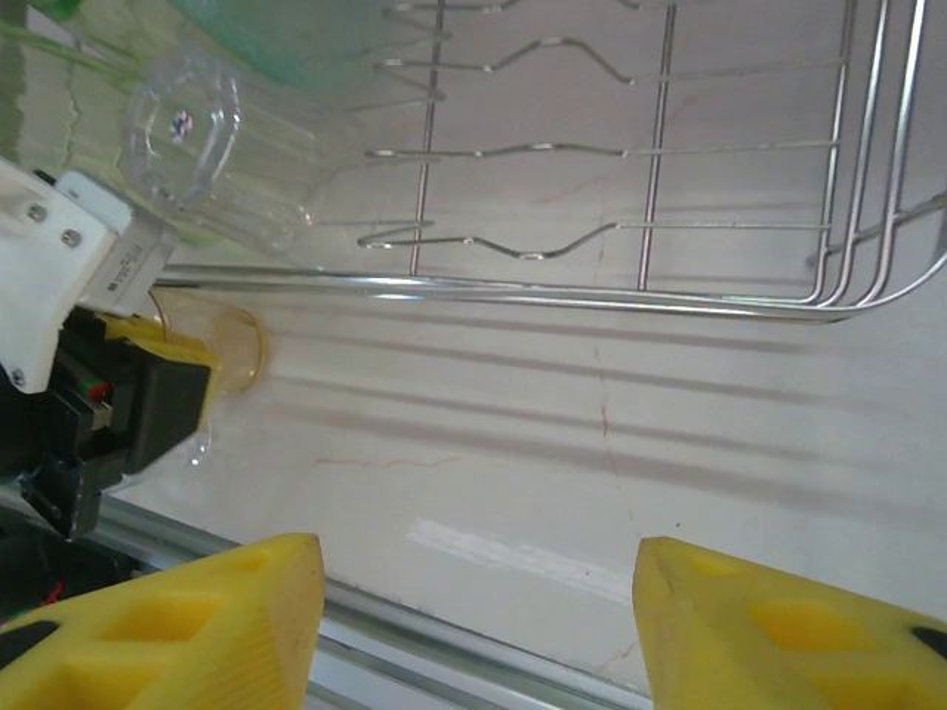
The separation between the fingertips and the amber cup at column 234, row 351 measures 284 mm.
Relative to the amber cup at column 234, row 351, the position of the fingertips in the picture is lower.
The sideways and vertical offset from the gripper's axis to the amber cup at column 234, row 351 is 142 mm left and 78 mm down.
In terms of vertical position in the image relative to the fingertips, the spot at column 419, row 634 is further down.
